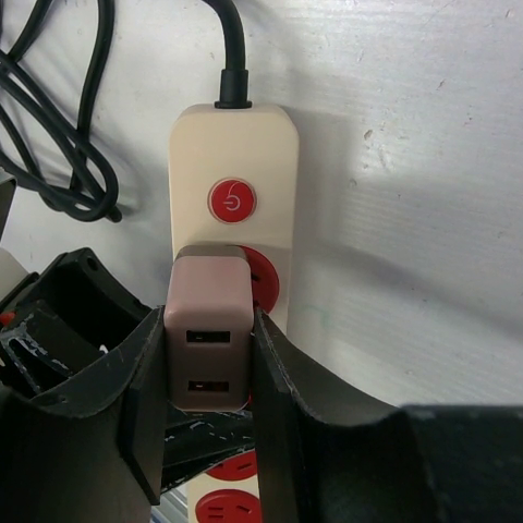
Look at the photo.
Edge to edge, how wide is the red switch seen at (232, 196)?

1.6 cm.

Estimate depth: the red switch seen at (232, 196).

14.8 cm.

